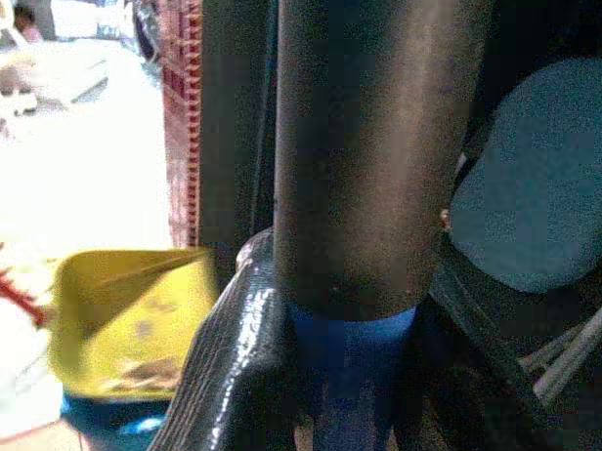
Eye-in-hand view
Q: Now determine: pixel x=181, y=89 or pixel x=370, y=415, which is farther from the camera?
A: Comparing pixel x=370, y=415 and pixel x=181, y=89, the more distant object is pixel x=181, y=89.
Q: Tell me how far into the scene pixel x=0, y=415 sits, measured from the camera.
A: The z-distance from the camera to pixel x=0, y=415 is 34 in.
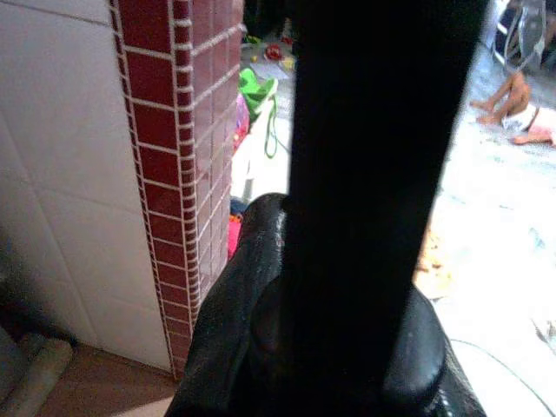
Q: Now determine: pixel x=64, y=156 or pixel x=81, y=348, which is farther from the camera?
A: Comparing pixel x=81, y=348 and pixel x=64, y=156, the more distant object is pixel x=81, y=348.
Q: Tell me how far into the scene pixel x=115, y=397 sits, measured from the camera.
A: The z-distance from the camera to pixel x=115, y=397 is 30 in.
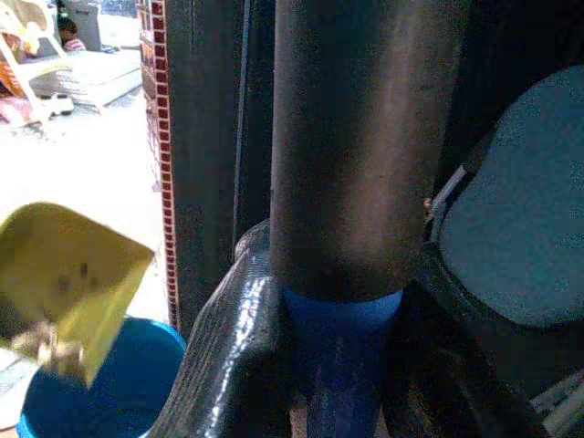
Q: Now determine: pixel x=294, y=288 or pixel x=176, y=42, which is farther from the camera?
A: Comparing pixel x=176, y=42 and pixel x=294, y=288, the more distant object is pixel x=176, y=42.
